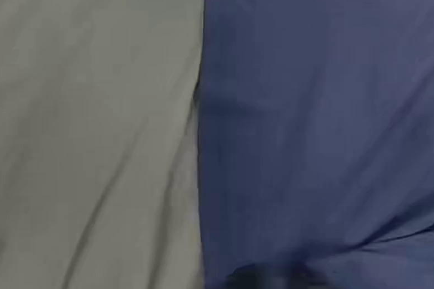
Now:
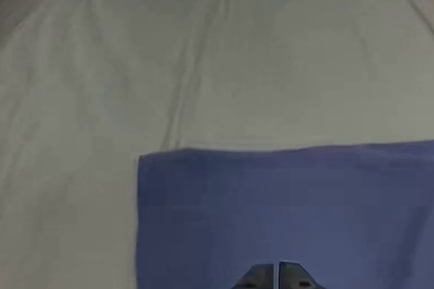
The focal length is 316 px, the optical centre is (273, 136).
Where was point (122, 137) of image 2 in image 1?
out of view
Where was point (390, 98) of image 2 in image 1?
out of view
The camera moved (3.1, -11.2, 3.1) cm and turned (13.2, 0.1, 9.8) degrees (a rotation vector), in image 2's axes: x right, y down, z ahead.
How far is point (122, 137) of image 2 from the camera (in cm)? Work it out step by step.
In image 1: out of view, so can't triangulate
Depth: about 33.8 cm
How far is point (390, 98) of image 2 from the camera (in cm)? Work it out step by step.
In image 1: out of view, so can't triangulate
Depth: about 46.2 cm
